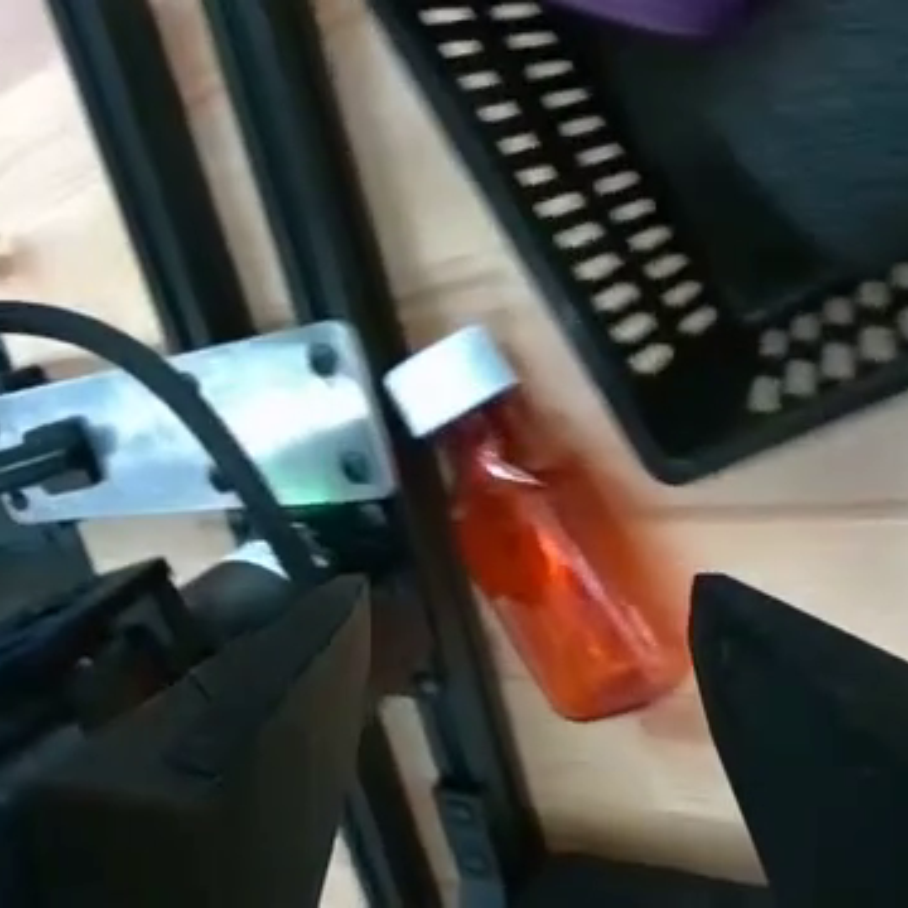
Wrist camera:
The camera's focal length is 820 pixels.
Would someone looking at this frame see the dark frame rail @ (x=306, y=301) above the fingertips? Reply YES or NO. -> YES
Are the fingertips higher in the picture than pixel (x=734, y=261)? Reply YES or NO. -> NO
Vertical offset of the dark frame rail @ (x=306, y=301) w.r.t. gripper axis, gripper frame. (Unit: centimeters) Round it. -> up by 2 cm
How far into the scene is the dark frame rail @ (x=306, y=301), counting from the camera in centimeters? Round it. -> about 22 cm
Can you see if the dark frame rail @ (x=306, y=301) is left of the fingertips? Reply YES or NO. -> YES
